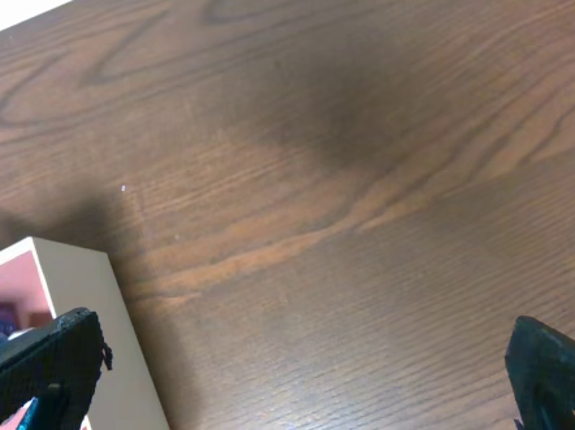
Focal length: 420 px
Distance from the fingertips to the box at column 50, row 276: 0.251 m.
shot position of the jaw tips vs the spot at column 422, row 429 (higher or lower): Higher.
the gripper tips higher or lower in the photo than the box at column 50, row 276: Lower.
